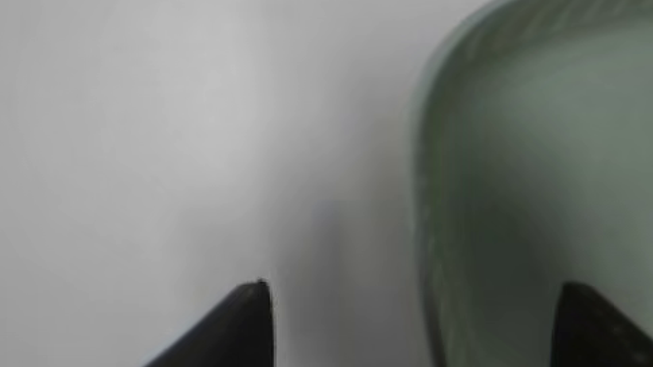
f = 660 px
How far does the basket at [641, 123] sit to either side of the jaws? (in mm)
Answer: Seen from the wrist camera, the basket at [641, 123] is offset from the fingertips by 79mm to the right.
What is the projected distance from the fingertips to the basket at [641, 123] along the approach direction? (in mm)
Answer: Counting only the direction the gripper points, the basket at [641, 123] is ahead of the jaw tips by 116mm.
